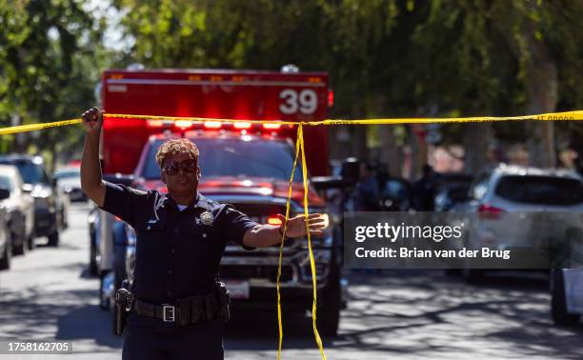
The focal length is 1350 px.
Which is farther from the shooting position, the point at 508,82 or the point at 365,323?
the point at 508,82

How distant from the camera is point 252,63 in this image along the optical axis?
27.1m

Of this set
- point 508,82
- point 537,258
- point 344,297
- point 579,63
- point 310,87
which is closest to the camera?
point 537,258

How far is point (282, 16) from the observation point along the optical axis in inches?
980

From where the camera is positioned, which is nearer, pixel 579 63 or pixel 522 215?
pixel 522 215

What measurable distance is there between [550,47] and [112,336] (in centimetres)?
1376

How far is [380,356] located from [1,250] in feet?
33.5

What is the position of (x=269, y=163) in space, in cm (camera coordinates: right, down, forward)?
(-23, -17, 1363)

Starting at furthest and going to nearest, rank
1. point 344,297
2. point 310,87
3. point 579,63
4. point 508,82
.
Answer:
point 508,82 > point 579,63 > point 310,87 > point 344,297

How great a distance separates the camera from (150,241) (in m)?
6.42

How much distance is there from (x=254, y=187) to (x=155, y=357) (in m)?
6.28

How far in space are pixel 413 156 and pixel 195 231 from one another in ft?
145

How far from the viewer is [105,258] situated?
547 inches

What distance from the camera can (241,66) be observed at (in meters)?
27.5

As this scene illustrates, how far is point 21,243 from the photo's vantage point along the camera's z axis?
23266 millimetres

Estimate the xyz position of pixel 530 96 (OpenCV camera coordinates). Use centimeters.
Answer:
(432, -151, 2441)

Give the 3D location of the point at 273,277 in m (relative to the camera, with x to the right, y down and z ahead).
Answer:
(-0.16, 0.88, 12.14)

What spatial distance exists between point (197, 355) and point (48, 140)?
6796cm

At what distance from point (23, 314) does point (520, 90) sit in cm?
1497

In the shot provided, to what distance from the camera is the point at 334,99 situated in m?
26.0

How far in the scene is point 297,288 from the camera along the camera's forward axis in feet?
39.7

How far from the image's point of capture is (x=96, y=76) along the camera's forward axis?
4541 centimetres

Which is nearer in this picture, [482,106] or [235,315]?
[235,315]
